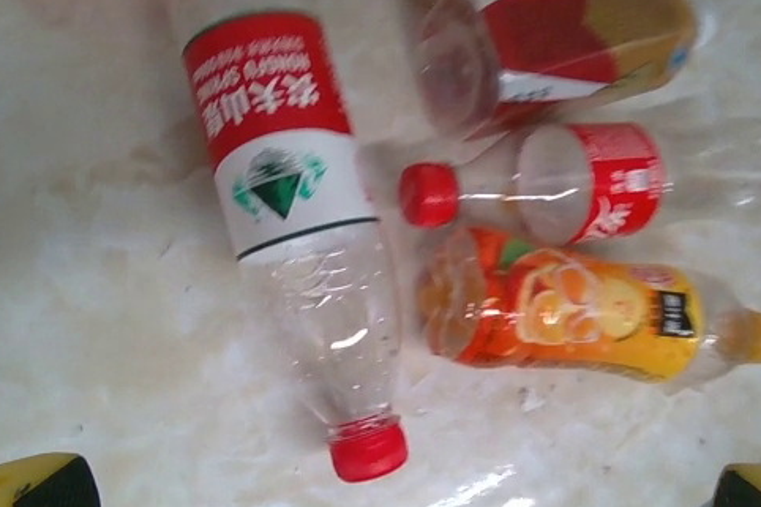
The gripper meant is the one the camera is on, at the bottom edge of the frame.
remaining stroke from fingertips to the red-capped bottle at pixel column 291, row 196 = 154 mm
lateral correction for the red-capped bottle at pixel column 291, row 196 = Left
